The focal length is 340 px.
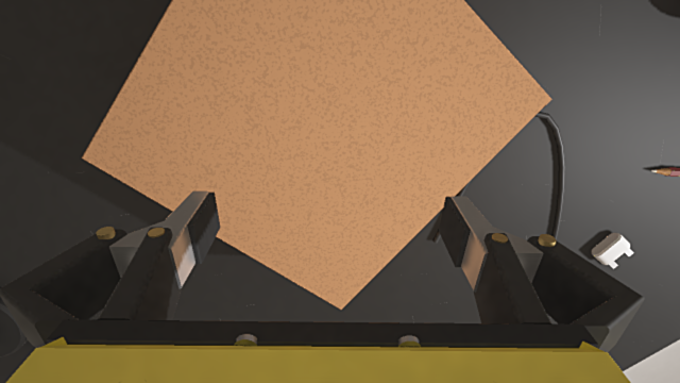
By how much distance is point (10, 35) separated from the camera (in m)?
0.271

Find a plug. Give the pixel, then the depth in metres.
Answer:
(611, 249), 0.392 metres

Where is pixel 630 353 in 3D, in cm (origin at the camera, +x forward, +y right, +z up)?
(49.0, 42.3, -23.6)

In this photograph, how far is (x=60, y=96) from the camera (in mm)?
292

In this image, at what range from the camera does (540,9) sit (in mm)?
295

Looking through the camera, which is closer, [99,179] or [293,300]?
[99,179]

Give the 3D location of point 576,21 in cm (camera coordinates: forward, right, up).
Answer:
(30.2, 21.1, 15.2)

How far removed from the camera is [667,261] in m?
0.424

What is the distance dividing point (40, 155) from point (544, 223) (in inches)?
20.50

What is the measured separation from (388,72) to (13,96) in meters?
0.319

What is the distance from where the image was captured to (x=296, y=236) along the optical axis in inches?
10.69

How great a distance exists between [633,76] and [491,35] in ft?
0.692

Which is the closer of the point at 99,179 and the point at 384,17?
the point at 384,17

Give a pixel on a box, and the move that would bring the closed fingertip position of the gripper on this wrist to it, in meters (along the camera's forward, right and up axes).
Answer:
(316, 125), offset (0.101, -0.013, 0.055)

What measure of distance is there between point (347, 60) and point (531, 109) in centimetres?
13.9

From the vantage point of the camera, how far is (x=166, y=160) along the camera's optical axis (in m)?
0.238

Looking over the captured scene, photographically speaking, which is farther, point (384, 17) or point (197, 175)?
point (197, 175)

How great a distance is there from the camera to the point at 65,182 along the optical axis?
32.3 cm

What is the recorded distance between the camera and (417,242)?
1.254 ft
